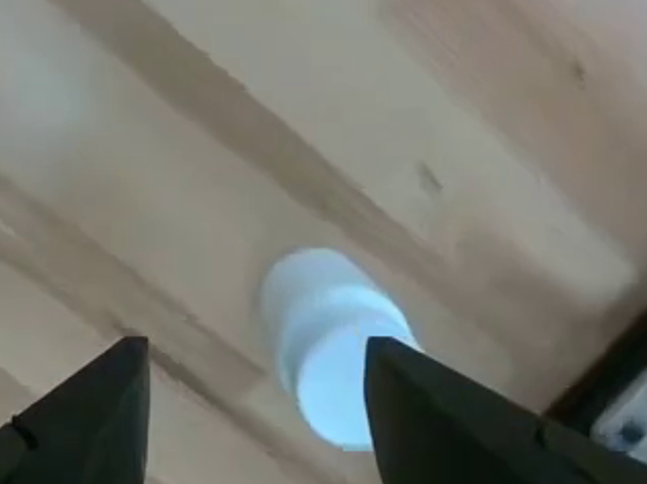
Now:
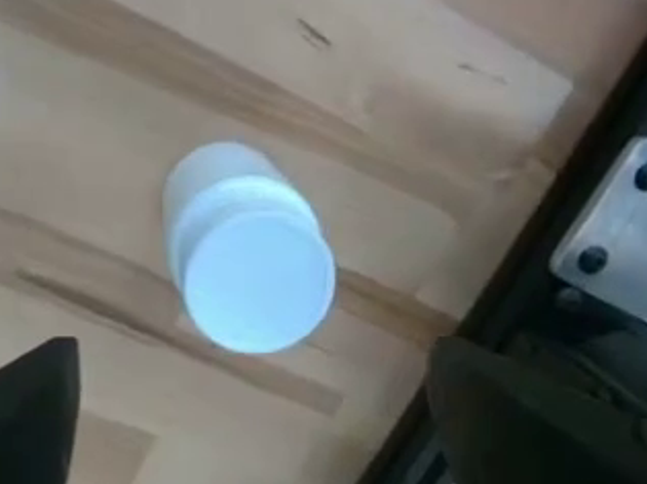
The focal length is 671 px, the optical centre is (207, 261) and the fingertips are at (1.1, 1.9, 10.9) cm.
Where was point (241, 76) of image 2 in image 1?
[355, 195]
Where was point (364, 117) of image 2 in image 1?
[452, 255]
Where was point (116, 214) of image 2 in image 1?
[216, 288]
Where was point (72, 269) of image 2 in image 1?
[162, 329]
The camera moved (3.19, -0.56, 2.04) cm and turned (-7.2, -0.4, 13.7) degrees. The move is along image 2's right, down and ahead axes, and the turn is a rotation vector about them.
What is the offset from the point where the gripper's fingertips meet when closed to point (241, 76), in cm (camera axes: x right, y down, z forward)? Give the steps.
Match in image 1: (355, 195)
Lens distortion: small
With the camera's turn undone = (355, 195) rotated by (7.2, 0.4, -13.7) degrees = (333, 74)
Parallax in x = 333 − 241 = 92 px
Pixels from centre = 333 − 207 = 126 px
Depth = (focal length × move right − pixels from centre × move ahead) / parallax = (671 × 3.19 − 126 × 2.04) / 92 = (2140.49 − 257.04) / 92 = 1883.45 / 92 = 20.5 cm
Right of the camera = (x − centre x) × depth / focal length = (241 − 207) × 20.5 / 671 = 1.0 cm
Down from the camera = (y − centre y) × depth / focal length = (76 − 261) × 20.5 / 671 = -5.7 cm
From the fingertips = (right, down, depth) − fingertips = (1.0, -5.7, 20.5) − (1.1, 1.9, 10.9) = (-0.1, -7.6, 9.6) cm
Between the fingers? no
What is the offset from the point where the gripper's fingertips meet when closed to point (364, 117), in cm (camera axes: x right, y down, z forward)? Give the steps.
Match in image 1: (452, 255)
Lens distortion: small
With the camera's turn undone = (452, 255) rotated by (7.2, 0.4, -13.7) degrees = (442, 111)
Parallax in x = 442 − 364 = 78 px
Pixels from centre = 442 − 207 = 235 px
Depth = (focal length × move right − pixels from centre × move ahead) / parallax = (671 × 3.19 − 235 × 2.04) / 78 = (2140.49 − 479.4) / 78 = 1661.09 / 78 = 21.3 cm
Right of the camera = (x − centre x) × depth / focal length = (364 − 207) × 21.3 / 671 = 5.0 cm
Down from the camera = (y − centre y) × depth / focal length = (117 − 261) × 21.3 / 671 = -4.6 cm
From the fingertips = (right, down, depth) − fingertips = (5.0, -4.6, 21.3) − (1.1, 1.9, 10.9) = (3.9, -6.5, 10.4) cm
Between the fingers? no
